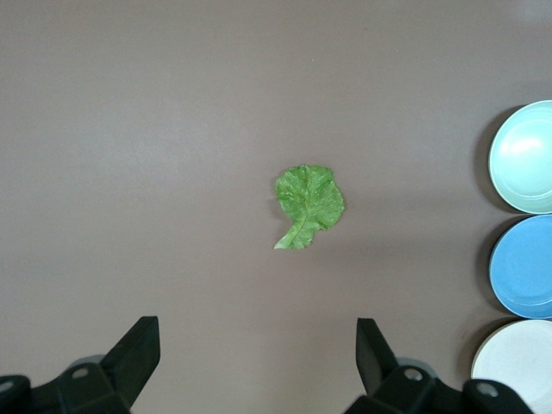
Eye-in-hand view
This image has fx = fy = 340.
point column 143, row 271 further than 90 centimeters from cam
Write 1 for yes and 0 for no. 0
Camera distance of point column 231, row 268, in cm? 61.9 centimeters.
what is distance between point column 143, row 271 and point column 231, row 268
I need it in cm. 16.3 centimeters.
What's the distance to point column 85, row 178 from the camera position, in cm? 59.5 centimeters.
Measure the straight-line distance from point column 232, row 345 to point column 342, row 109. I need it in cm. 48.2 centimeters.
